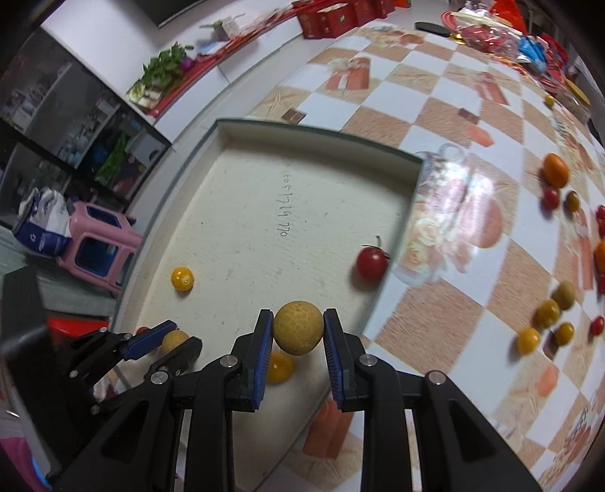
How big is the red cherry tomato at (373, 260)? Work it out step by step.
Real span ≈ 2.3 cm
Endpoints: (364, 279), (379, 248)
Span in the image = √((379 − 364)² + (279 − 248)²) = 34 px
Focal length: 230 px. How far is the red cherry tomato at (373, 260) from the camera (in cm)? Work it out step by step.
Depth = focal length × real span ÷ span in the image = 230 × 2.3 ÷ 34 = 15.6 cm
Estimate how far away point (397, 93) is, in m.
0.20
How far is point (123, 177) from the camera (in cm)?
106.0
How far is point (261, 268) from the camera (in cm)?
18.4
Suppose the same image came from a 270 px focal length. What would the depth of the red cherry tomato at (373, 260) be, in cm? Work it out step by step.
Depth = focal length × real span ÷ span in the image = 270 × 2.3 ÷ 34 = 18.3 cm
